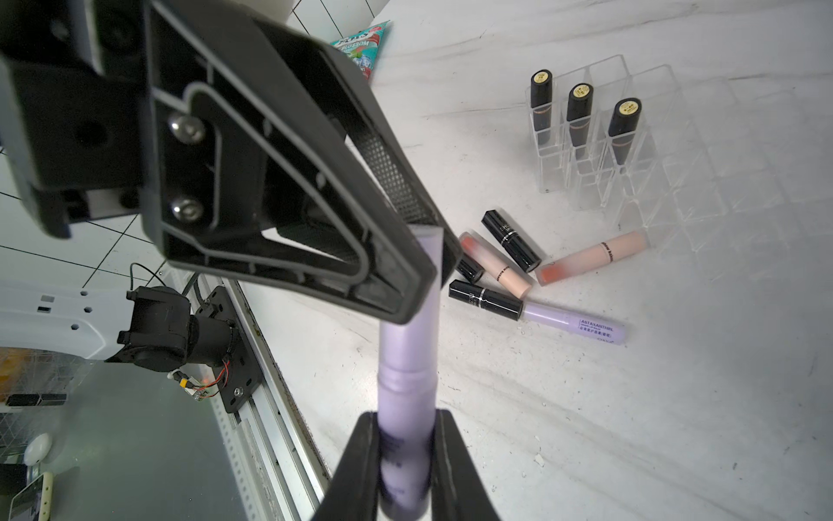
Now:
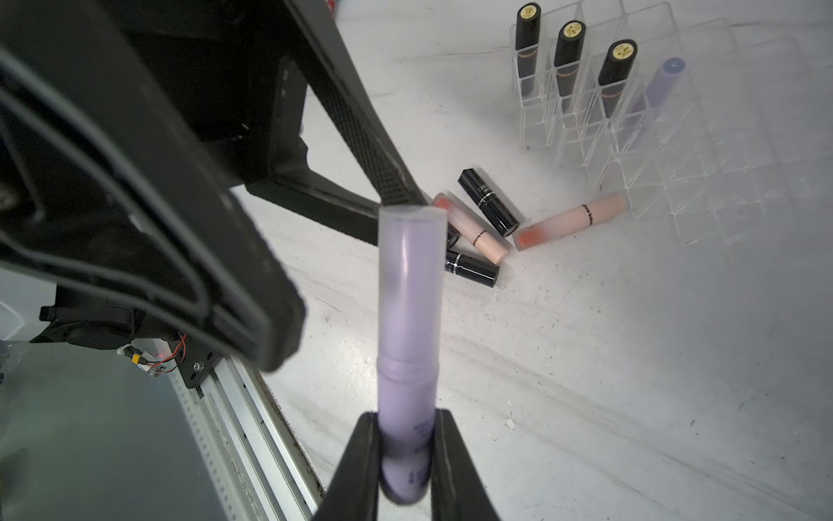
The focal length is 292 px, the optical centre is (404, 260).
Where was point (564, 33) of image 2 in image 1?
[573, 94]
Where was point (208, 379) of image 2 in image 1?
[246, 405]
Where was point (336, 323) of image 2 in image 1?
[366, 353]
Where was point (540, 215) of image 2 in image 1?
[561, 253]
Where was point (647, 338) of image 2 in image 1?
[677, 374]
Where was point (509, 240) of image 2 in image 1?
[532, 275]
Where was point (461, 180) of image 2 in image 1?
[484, 220]
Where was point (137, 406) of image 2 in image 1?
[180, 429]
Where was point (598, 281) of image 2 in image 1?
[621, 316]
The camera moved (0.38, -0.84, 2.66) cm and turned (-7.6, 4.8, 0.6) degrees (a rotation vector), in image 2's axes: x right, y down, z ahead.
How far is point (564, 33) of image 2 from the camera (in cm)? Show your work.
Same point in image 1: (573, 94)
Lens distortion: small, but non-square pixels can throw off triangulation
Estimated depth ≈ 22.9 cm
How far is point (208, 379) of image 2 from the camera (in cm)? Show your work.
Same point in image 1: (246, 405)
Lens distortion: small, but non-square pixels can throw off triangulation
Estimated depth ≈ 38.7 cm
